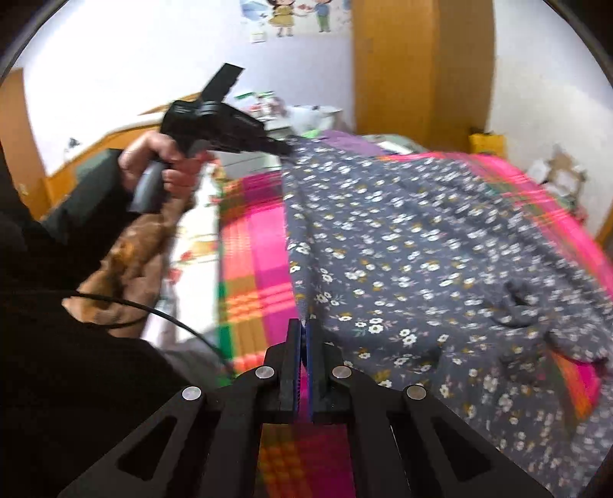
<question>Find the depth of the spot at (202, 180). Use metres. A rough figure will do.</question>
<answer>1.04 metres</answer>
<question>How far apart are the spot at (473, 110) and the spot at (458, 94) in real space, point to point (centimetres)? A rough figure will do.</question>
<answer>20 centimetres</answer>
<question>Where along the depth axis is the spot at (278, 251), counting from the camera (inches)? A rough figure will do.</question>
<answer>10 inches</answer>
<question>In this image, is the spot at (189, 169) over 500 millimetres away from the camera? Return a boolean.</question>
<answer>false</answer>
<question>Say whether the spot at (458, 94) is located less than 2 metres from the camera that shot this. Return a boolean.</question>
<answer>true</answer>
